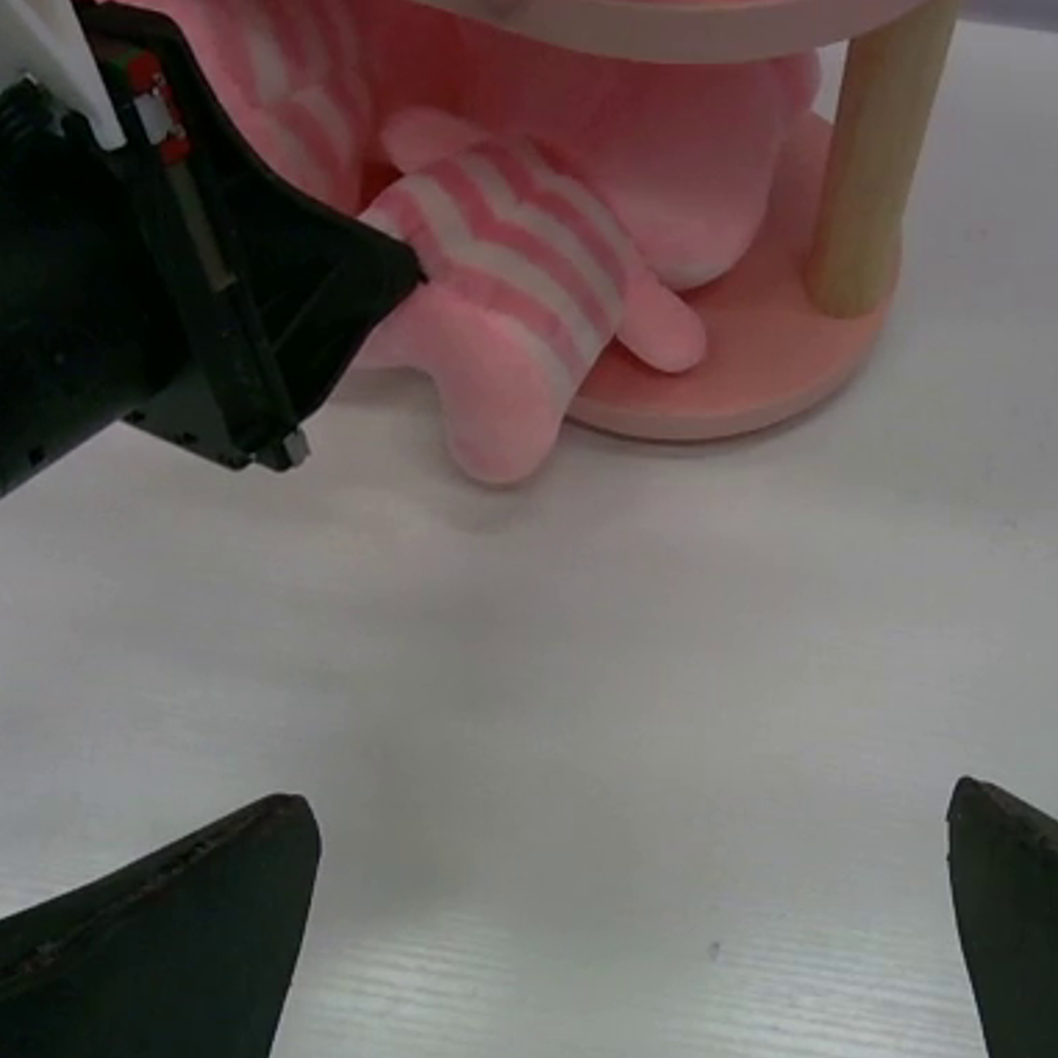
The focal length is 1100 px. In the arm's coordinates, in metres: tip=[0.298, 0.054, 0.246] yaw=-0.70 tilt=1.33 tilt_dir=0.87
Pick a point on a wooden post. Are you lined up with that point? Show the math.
Wooden post: at (892, 65)
Spot straight below the gripper: (653, 1041)
Error right in the picture ≈ 0.075 m
Error up in the picture ≈ 0.257 m
Picture right, in the arm's axes = (cos(yaw), sin(yaw)) = (cos(-0.70), sin(-0.70)) = (0.765, -0.644)
Picture up, in the arm's axes = (-sin(yaw), cos(yaw)) = (0.644, 0.765)
Move = error right * picture right + error up * picture up = 0.075 * (0.765, -0.644) + 0.257 * (0.644, 0.765) = (0.223, 0.148) m
Target = tip + move = (0.298, 0.054) + (0.223, 0.148) = (0.521, 0.202) m
Distance to move = sqrt(0.223^2 + 0.148^2) = 0.268 m
Lined up (within 0.02 m)? 0.268 >= 0.02, so no
